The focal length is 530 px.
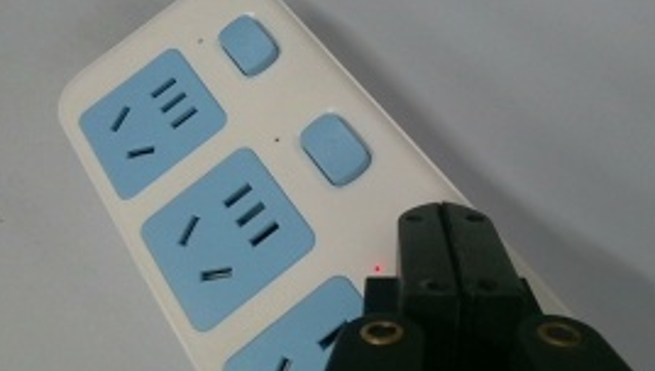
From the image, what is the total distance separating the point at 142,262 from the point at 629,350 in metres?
0.118

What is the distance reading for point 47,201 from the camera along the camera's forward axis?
0.610ft

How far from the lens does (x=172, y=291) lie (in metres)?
0.126

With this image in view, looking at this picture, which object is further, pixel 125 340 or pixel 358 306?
pixel 125 340

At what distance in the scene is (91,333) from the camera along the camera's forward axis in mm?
161

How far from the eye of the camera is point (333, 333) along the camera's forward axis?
110 mm

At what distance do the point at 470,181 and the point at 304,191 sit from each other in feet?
0.161

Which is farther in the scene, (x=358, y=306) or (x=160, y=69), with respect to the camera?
(x=160, y=69)

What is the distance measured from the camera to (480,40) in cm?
16.0

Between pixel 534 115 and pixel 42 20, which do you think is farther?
pixel 42 20

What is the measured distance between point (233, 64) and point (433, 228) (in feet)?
0.270

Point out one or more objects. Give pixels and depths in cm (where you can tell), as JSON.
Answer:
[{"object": "strip", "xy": [199, 196], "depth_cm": 13.3}, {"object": "small red light", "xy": [377, 269]}]

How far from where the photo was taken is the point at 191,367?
0.148m

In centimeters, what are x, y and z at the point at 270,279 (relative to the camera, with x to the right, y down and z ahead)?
(-1.2, 2.1, 11.9)

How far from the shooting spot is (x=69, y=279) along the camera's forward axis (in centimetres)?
17.1

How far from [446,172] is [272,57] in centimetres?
5.6

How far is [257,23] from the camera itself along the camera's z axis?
0.149 meters

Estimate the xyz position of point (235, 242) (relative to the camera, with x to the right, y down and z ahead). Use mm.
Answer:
(-21, 13, 126)
